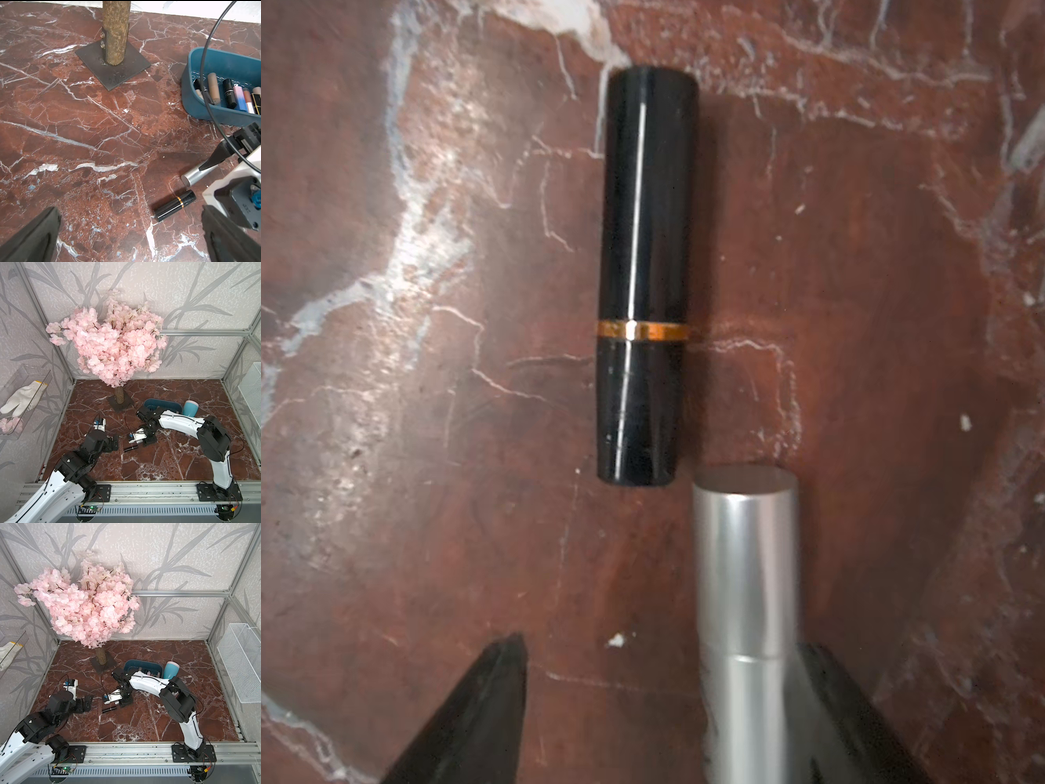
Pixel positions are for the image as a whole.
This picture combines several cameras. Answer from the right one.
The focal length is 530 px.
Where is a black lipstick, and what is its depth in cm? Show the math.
Pixel: (644, 272)
Edges: (600, 274), (688, 278)
Size in the image = sqrt((688 - 600)**2 + (278 - 274)**2) = 88 px
Actual size ~ 1.8 cm
Depth = focal length * actual size / size in the image = 530 * 1.8 / 88 = 10.8 cm
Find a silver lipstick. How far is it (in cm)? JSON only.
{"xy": [748, 621], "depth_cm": 10.9}
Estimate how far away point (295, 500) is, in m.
0.129
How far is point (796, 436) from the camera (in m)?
0.127
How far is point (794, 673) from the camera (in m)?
0.091
